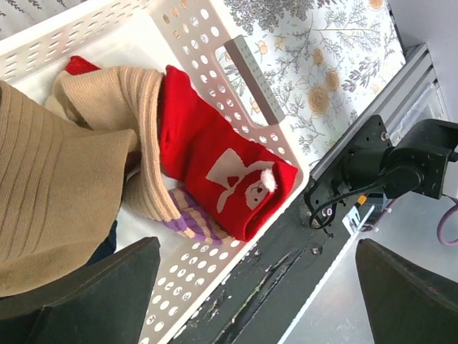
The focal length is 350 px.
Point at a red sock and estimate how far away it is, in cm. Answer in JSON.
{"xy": [239, 179], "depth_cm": 32.3}
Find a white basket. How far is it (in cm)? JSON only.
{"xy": [143, 32], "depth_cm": 31.3}
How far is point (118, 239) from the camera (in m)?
0.31
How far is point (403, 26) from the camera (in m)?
0.64
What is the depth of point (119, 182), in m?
0.22
